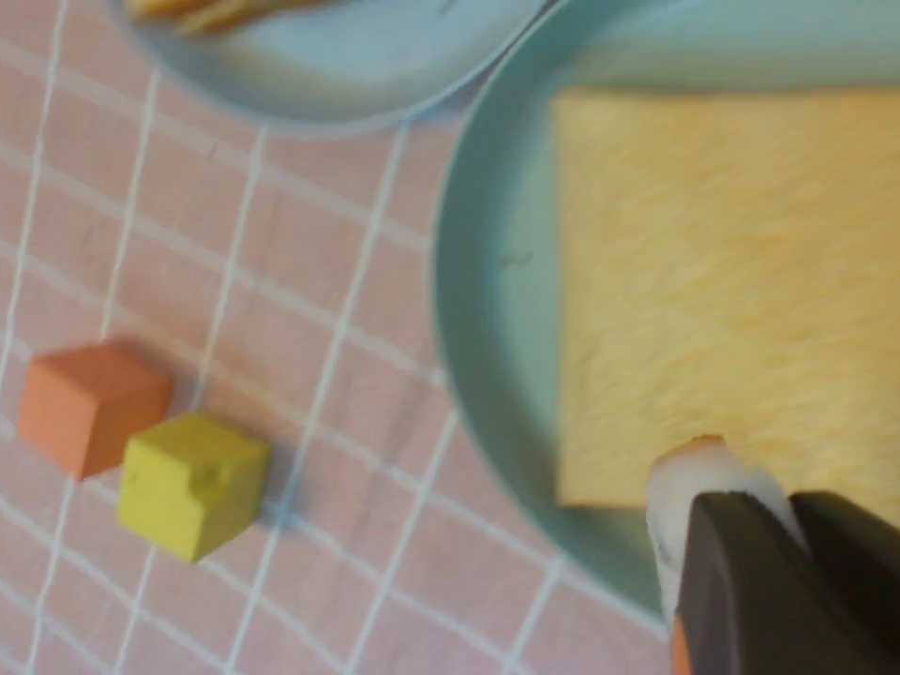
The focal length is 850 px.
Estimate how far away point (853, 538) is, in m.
0.094
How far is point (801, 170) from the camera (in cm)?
19.9
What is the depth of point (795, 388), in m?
0.207
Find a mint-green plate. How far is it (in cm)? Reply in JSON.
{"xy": [715, 43], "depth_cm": 21.9}
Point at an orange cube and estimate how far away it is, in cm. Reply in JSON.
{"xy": [98, 395], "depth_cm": 29.8}
